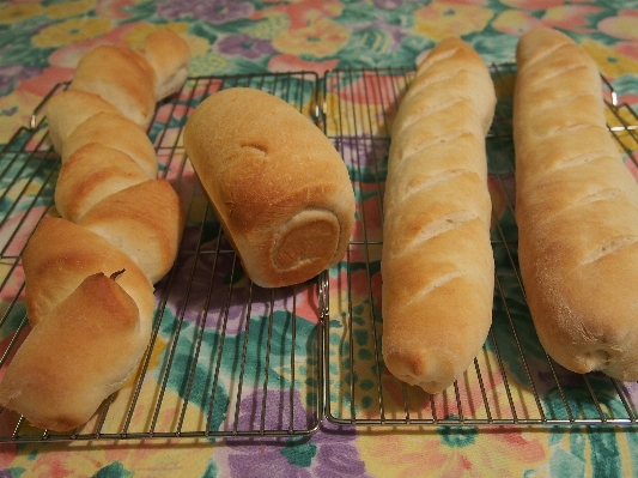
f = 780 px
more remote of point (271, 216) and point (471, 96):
point (471, 96)
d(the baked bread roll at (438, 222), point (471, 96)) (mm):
166
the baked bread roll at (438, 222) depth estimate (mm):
549
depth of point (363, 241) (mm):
618
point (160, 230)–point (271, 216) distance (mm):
90
